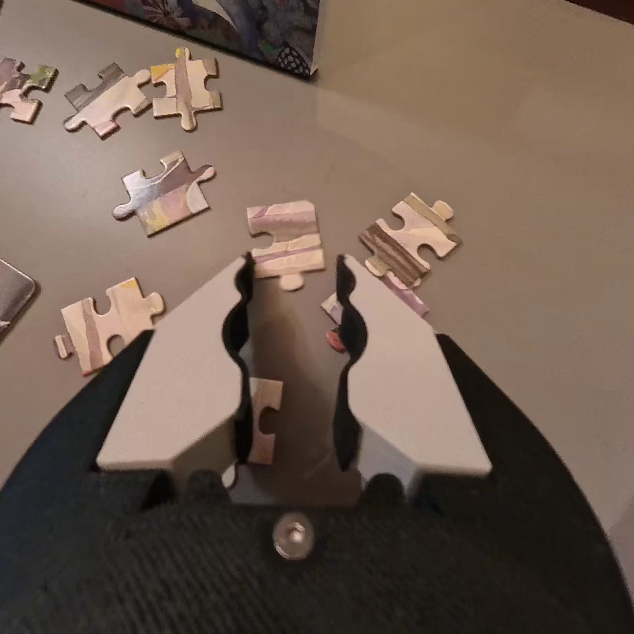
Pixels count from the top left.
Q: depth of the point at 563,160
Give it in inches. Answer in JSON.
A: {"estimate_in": 6.6}
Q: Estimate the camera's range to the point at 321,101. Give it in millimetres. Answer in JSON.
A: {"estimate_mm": 169}
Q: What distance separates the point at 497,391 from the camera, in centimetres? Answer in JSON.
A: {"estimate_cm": 8.1}
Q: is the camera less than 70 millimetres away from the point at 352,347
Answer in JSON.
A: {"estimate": false}
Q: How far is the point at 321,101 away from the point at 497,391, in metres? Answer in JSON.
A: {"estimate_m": 0.157}
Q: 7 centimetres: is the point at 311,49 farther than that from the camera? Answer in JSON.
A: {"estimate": true}
